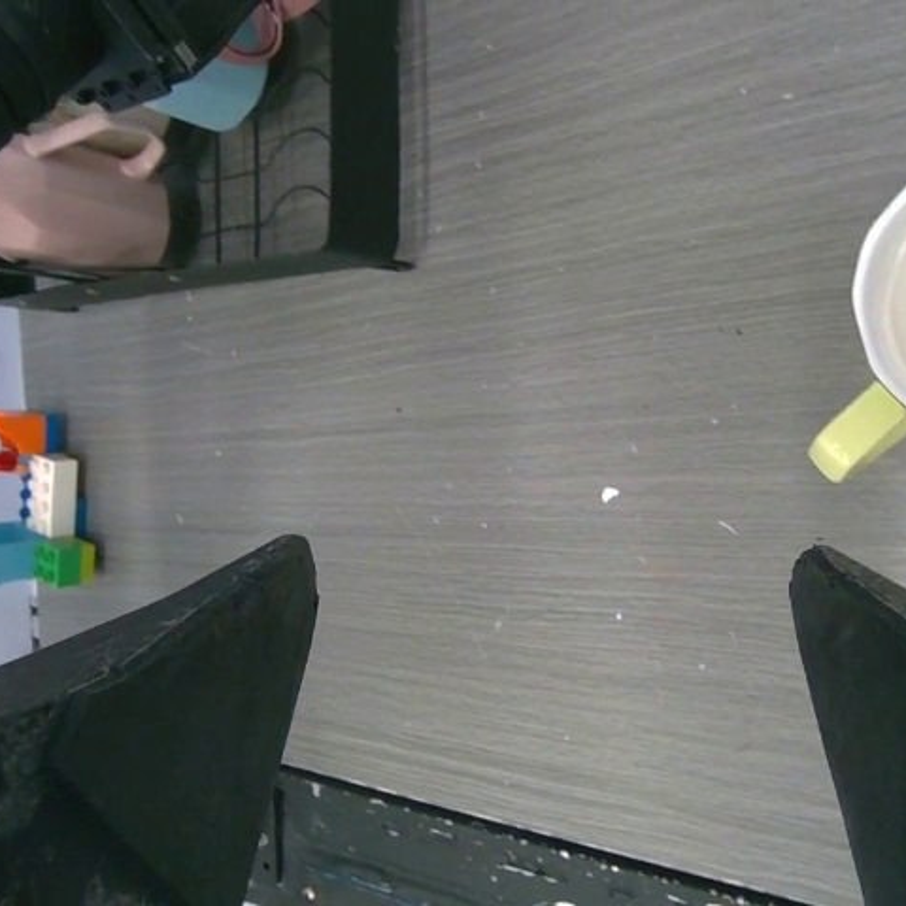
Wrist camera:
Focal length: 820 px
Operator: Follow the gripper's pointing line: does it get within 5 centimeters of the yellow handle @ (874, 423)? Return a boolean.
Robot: false
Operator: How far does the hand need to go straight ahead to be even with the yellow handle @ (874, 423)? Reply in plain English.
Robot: Along the tool axis, the yellow handle @ (874, 423) sits beyond the tool tip by 0.093 meters.
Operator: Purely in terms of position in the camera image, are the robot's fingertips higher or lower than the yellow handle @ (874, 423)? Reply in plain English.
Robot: In the camera image, the robot's fingertips appear lower than the yellow handle @ (874, 423).
